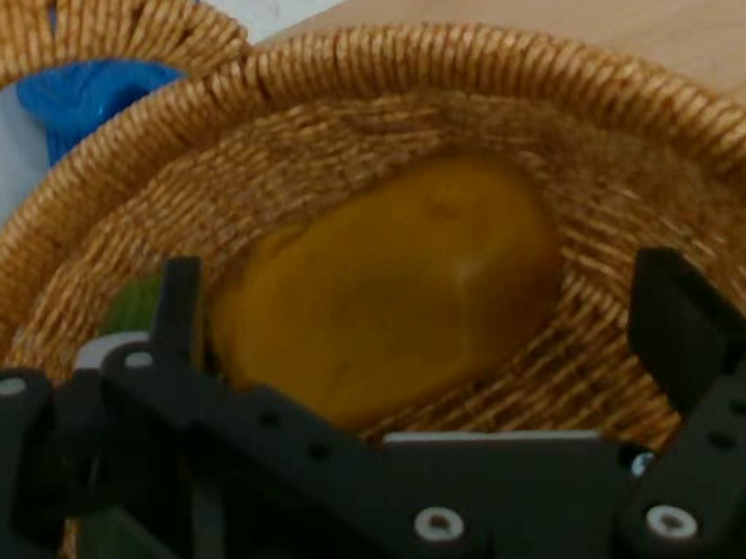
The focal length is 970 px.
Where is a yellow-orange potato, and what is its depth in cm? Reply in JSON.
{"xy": [392, 292], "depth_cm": 22.6}
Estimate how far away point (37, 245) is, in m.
0.254
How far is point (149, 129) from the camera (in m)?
0.240
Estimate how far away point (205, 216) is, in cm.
27.8
